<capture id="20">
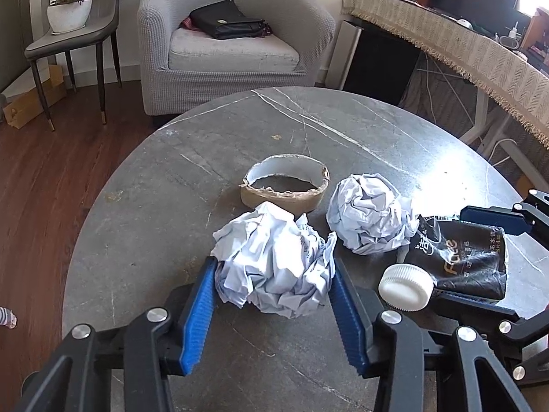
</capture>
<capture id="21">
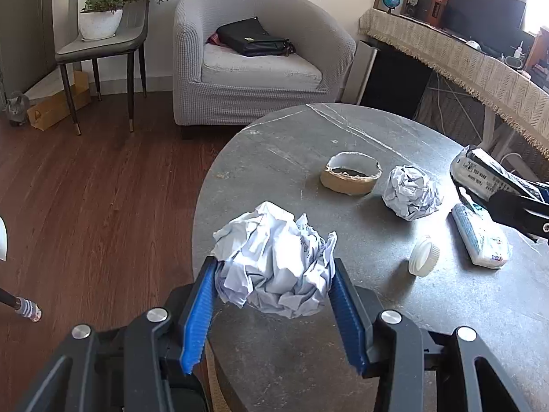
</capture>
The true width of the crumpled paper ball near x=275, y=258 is 54 mm.
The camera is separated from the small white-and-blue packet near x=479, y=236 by 195 mm.
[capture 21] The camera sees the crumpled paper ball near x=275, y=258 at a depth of 107 mm.
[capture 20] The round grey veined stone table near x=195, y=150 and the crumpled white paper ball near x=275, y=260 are 127 mm apart.
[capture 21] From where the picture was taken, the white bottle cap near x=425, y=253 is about 166 mm away.
